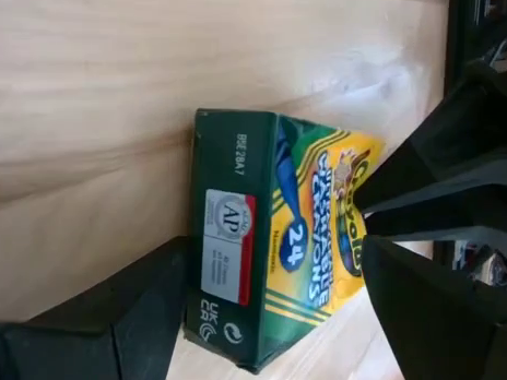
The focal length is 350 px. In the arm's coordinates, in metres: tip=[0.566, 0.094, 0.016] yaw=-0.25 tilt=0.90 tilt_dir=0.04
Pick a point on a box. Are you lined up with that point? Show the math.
Box: pixel (281, 166)
Where the gripper would land if lowered straight down: (276, 248)
Gap right in the image ≈ -0.009 m
Gap up in the image ≈ 0.026 m
Image right, in the arm's axes = (cos(yaw), sin(yaw)) = (cos(-0.25), sin(-0.25)) = (0.969, -0.247)
Image up, in the arm's axes = (-sin(yaw), cos(yaw)) = (0.247, 0.969)
Move = gap right × image right + gap up × image up = -0.009 × (0.969, -0.247) + 0.026 × (0.247, 0.969) = (-0.002, 0.027) m
Goal = tip + move = (0.566, 0.094) + (-0.002, 0.027) = (0.564, 0.121) m
Distance to move = √((-0.002)² + 0.027²) = 0.027 m
Lined up (within 0.02 m)? 0.027 ≥ 0.02, so no
